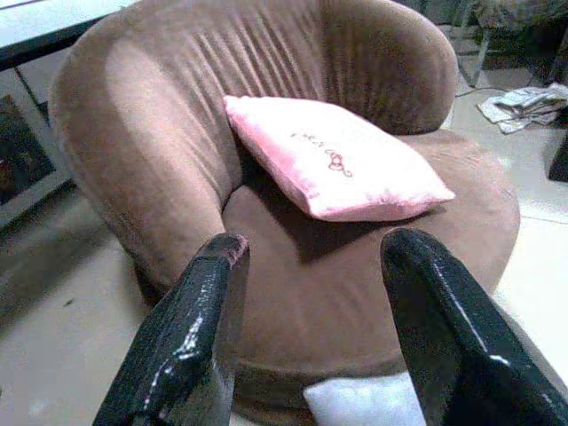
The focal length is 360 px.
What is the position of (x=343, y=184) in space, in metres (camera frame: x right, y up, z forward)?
(0.080, 0.038, 0.496)

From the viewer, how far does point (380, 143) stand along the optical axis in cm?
57.1

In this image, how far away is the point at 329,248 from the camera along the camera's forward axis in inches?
23.01

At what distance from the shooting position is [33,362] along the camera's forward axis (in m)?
0.916

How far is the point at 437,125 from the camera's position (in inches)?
34.80

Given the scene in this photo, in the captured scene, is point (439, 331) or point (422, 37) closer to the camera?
point (439, 331)

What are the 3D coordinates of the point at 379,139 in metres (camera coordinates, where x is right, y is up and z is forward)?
(0.151, 0.115, 0.579)

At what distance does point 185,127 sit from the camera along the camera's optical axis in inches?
24.55

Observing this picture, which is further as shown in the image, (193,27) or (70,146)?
(193,27)

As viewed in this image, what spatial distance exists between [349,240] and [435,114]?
0.459 meters

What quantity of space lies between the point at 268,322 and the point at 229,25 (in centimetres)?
58.3

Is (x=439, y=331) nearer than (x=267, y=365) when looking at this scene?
Yes

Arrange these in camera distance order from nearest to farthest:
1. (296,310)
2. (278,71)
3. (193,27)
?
(296,310) < (193,27) < (278,71)

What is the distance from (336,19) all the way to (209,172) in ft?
1.534

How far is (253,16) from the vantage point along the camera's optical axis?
2.504 ft

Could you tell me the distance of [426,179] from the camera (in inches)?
22.40

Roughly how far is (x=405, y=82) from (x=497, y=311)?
0.854 m

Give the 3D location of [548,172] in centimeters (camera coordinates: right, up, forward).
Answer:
(91.1, 13.7, 124.9)

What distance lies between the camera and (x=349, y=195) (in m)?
0.492

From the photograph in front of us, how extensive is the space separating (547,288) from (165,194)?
95.3 centimetres

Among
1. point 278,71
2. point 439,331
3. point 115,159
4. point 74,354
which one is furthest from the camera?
point 74,354

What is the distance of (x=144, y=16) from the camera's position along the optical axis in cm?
65.1

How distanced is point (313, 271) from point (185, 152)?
0.892ft
